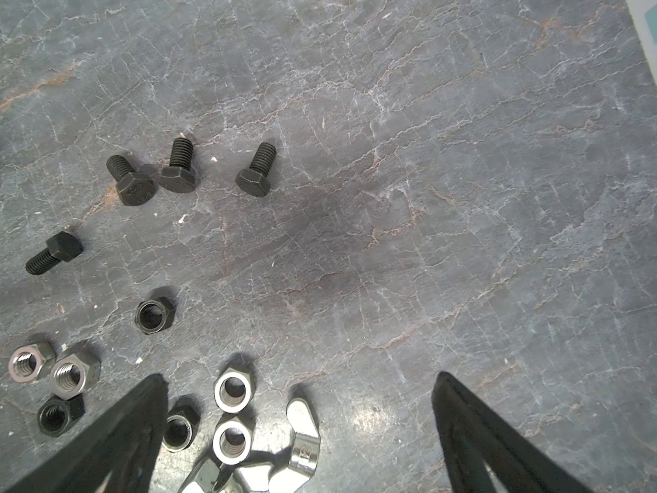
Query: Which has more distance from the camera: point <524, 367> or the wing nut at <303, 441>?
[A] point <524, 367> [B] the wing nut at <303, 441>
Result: A
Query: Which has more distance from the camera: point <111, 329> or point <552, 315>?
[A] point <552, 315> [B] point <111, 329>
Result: A
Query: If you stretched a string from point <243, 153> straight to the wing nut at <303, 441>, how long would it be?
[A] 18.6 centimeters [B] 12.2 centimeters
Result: A
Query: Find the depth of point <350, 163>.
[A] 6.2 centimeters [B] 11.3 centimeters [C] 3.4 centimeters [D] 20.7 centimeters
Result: D
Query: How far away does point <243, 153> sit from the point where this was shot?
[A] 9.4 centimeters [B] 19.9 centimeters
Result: B
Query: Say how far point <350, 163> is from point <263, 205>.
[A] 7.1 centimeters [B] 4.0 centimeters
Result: A
